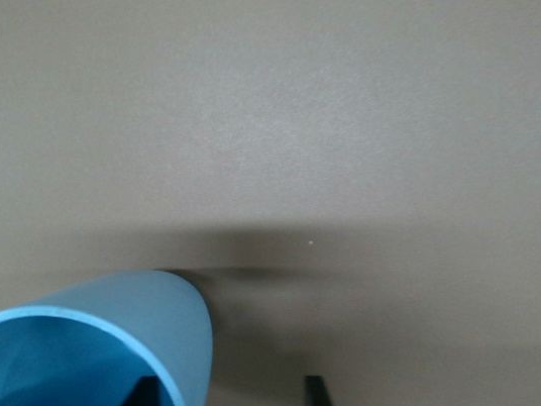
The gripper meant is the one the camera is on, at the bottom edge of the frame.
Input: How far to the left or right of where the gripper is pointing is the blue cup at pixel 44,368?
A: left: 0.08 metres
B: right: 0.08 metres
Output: A
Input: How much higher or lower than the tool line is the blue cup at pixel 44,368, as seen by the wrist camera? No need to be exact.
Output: Up: 0.01 metres.
